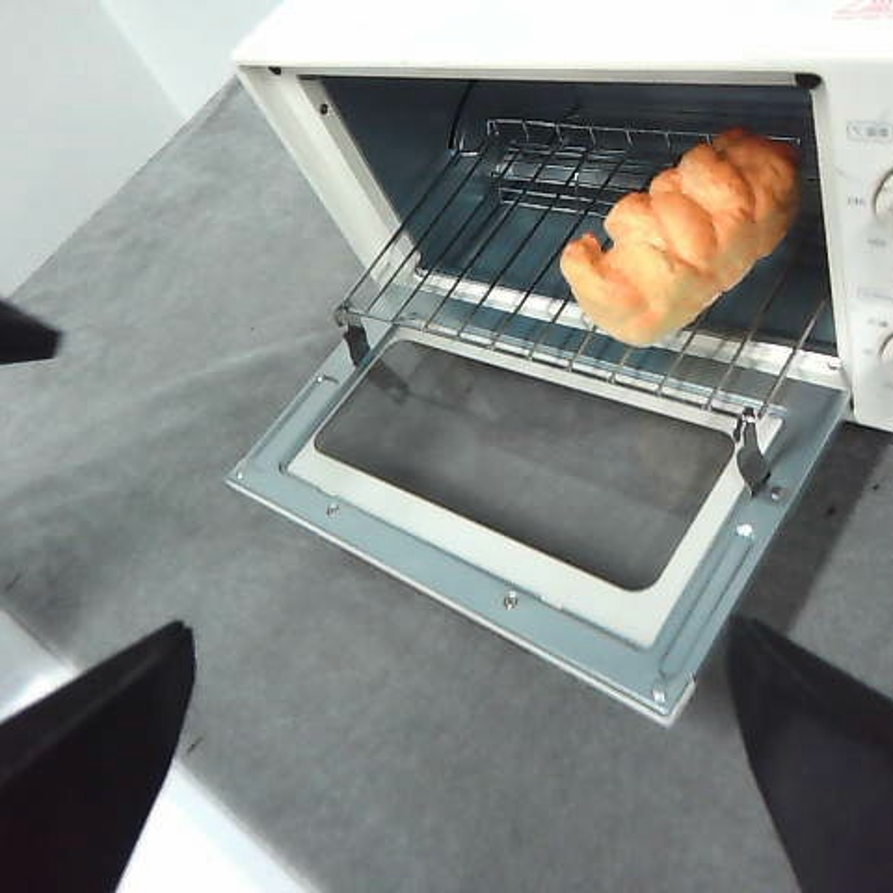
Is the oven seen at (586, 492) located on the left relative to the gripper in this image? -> No.
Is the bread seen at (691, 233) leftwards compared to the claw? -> No.
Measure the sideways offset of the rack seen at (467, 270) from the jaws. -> 0.2 in right.
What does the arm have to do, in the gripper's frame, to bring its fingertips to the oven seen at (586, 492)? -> 2.6 in right / 4.3 in down / 11.5 in forward.
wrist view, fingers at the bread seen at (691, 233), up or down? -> Up.
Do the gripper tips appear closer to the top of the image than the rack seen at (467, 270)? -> No.
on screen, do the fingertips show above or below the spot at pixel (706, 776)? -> Above.
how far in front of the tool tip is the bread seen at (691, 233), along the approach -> Approx. 9.6 in.
